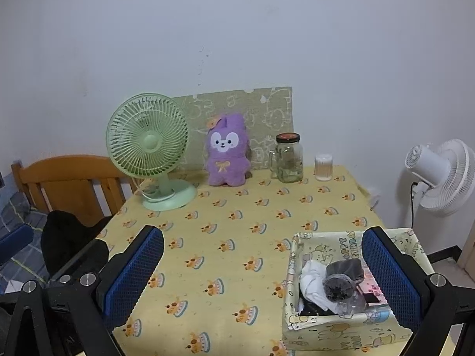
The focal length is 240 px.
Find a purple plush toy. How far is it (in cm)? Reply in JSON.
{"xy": [228, 164], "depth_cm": 71.9}
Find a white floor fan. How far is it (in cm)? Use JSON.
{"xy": [446, 170], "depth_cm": 63.9}
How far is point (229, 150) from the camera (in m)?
0.718
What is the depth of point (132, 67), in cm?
71.3
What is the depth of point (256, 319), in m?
0.306
